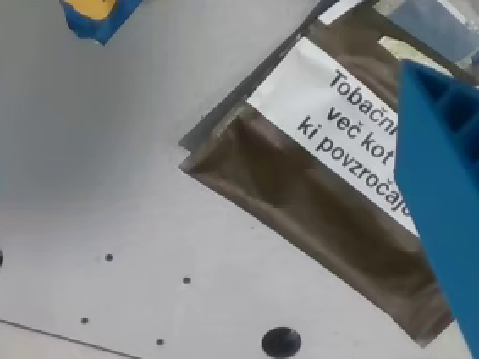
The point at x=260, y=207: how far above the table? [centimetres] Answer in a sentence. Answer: The point at x=260, y=207 is 1.5 centimeters above the table.
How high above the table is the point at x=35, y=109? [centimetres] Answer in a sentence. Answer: Relative to the table, the height of the point at x=35, y=109 is 0.0 centimeters.
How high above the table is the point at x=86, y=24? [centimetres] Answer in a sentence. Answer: Measured up from the table, the point at x=86, y=24 is at 2.7 centimeters.
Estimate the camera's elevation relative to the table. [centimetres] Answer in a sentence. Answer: The lens's height over the table is 37.0 centimeters.
